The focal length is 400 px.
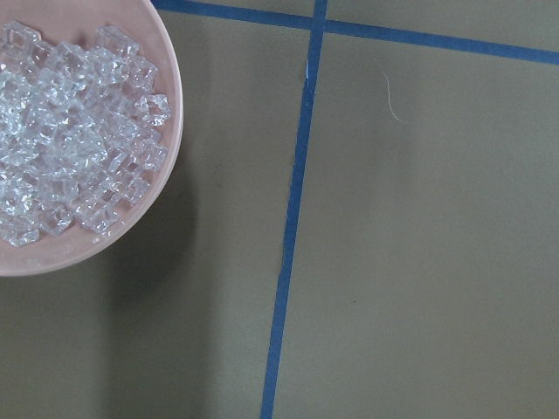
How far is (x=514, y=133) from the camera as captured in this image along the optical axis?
1.091 ft

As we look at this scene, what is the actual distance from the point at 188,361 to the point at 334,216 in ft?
0.561

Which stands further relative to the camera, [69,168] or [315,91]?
[315,91]

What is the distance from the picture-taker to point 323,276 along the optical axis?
33.5 centimetres

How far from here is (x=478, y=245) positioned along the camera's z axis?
0.336 metres

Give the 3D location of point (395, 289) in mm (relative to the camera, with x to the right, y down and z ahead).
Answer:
(96, 68, 337)

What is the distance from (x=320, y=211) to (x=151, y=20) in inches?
7.24

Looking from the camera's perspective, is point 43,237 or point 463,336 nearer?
point 43,237

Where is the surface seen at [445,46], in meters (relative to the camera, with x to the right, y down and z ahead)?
(0.134, -0.131, 0.328)

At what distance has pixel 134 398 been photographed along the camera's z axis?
33.6 cm

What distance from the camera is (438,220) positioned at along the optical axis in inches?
13.17

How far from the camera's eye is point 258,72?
32.6 centimetres

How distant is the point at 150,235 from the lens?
0.330m

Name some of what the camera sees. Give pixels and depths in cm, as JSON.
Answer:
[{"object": "ice", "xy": [71, 140], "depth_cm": 27.9}]

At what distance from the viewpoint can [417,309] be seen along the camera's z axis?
0.338m

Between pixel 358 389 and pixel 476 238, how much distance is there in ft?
0.527

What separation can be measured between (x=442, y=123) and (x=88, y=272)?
315 mm
